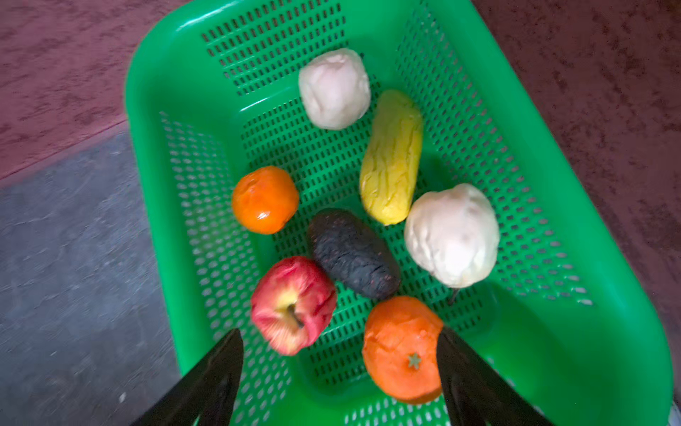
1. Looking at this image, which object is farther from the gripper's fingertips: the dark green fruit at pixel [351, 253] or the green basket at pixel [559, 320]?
the green basket
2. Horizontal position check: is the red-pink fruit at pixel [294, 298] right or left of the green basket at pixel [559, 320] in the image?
left
